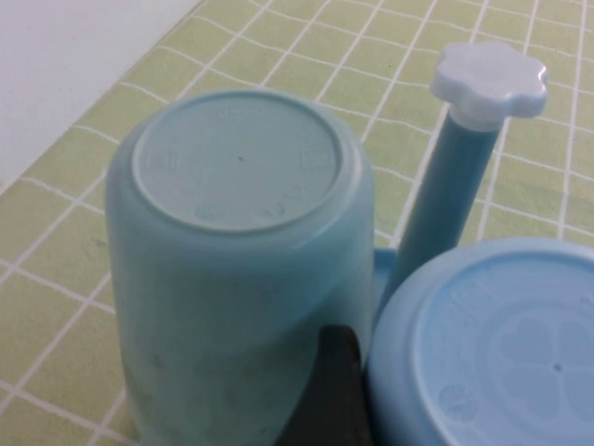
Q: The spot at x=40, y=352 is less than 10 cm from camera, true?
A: no
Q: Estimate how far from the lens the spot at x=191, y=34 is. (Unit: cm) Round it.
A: 41
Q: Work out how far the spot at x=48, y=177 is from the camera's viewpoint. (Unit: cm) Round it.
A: 31
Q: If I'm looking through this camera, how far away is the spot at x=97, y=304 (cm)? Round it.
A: 26
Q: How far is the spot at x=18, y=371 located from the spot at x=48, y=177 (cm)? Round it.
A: 11
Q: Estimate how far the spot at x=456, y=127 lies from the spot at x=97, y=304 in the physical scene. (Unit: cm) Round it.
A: 18
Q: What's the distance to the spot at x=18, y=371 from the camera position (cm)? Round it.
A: 24
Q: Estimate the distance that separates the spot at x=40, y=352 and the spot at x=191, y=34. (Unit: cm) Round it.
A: 26
